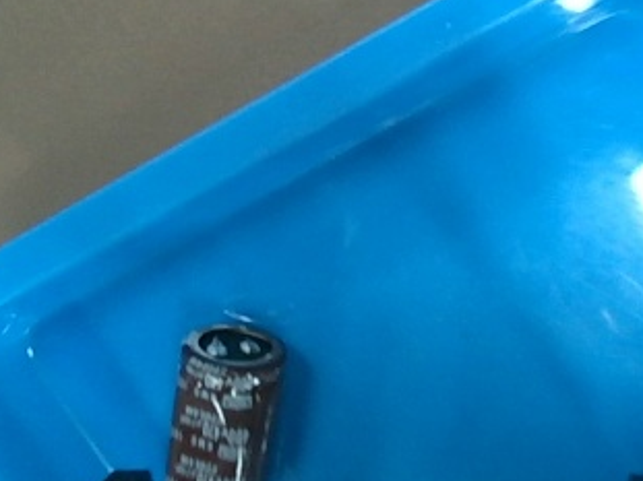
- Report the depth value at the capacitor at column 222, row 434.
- 233mm
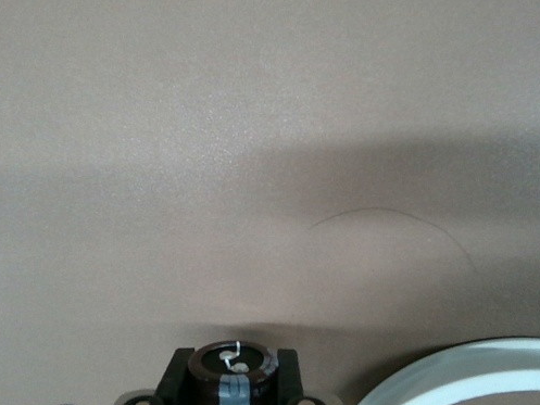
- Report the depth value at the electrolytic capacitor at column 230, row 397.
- 123mm
